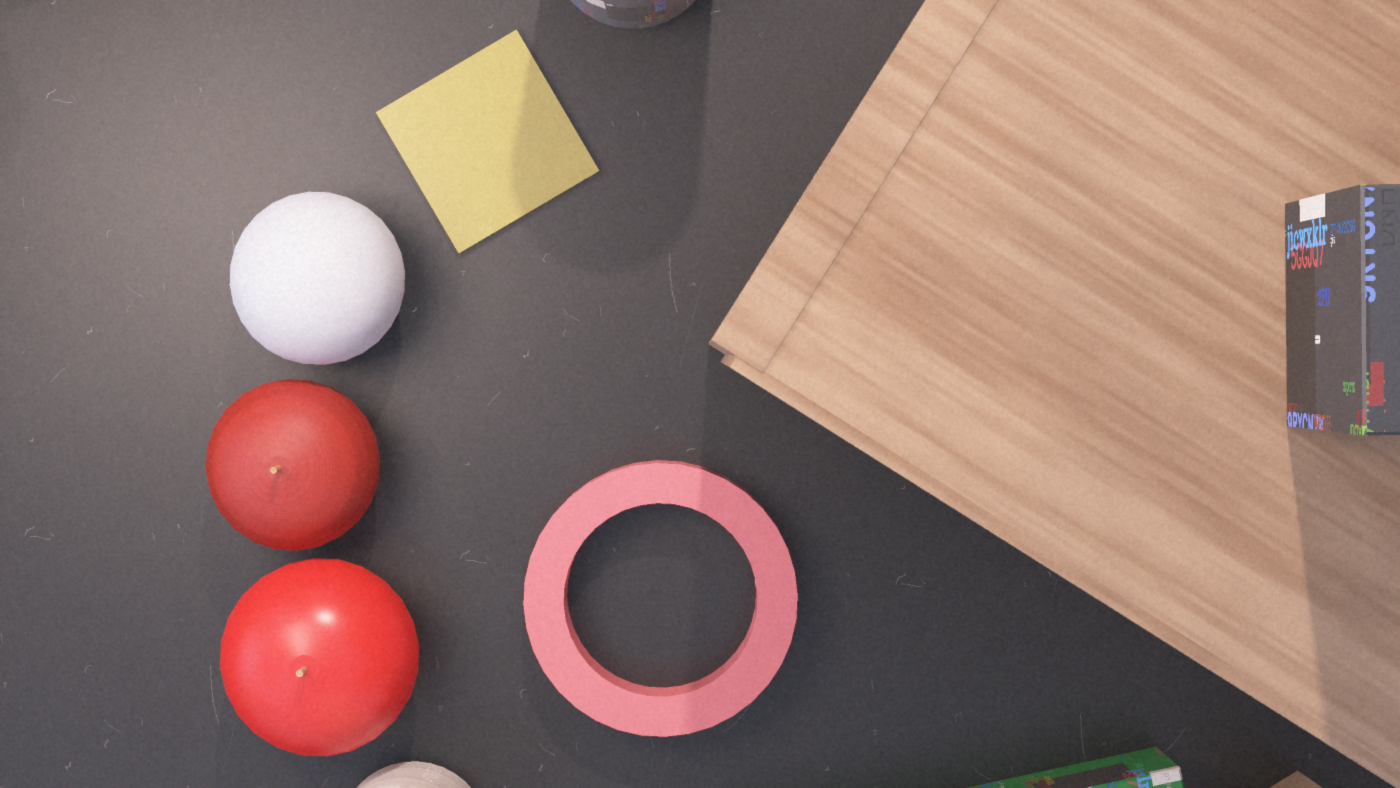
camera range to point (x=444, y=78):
90.1cm.
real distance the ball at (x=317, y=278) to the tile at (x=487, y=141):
10.2cm.
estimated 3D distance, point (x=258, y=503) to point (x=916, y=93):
35.9cm.
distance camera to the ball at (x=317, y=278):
83.9cm.
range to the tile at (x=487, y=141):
90.1cm.
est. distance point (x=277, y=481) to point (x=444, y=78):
17.7cm.
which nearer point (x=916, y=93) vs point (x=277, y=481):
Point (x=916, y=93).
